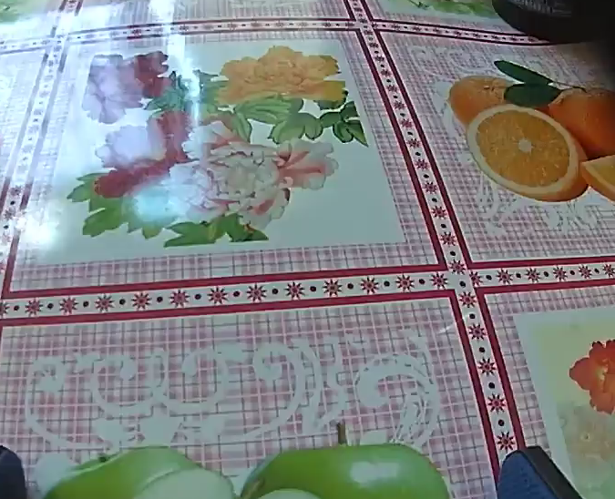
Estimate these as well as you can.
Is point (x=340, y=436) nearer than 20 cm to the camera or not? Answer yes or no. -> Yes.
